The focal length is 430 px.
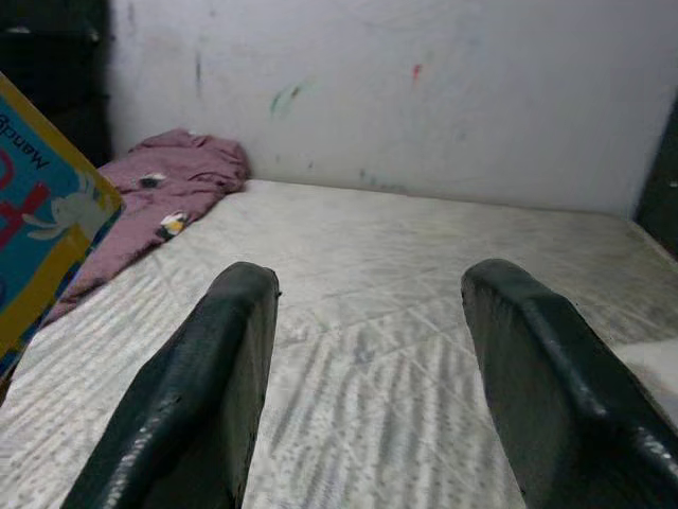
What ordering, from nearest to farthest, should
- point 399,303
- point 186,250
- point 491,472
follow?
point 491,472 < point 399,303 < point 186,250

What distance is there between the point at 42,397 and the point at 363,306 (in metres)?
0.534

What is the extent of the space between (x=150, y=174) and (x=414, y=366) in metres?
1.038

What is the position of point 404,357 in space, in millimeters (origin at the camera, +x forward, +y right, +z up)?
(714, 109, -178)

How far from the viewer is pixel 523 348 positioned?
73mm

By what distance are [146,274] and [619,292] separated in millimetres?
1010

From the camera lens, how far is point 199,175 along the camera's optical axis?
1342mm

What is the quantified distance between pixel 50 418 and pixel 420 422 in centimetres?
51.0

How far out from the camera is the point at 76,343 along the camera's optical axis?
0.731 m

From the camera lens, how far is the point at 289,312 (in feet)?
2.689

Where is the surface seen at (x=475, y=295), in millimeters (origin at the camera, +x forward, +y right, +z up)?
(99, 32, -10)

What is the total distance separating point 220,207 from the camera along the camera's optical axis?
127.8 cm

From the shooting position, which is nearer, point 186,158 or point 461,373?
point 461,373

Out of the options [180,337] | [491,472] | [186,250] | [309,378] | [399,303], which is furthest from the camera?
[186,250]

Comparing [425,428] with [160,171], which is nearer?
[425,428]

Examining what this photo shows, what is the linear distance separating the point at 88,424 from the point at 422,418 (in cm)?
45.8

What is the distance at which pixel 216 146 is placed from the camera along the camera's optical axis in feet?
4.742

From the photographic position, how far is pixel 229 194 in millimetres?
1367

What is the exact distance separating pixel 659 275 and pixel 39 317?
45.56 inches

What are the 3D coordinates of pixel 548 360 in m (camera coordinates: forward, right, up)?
(0.065, 0.032, -0.017)

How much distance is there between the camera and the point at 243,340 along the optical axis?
0.069 m

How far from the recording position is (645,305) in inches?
34.15

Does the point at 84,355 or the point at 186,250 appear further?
the point at 186,250
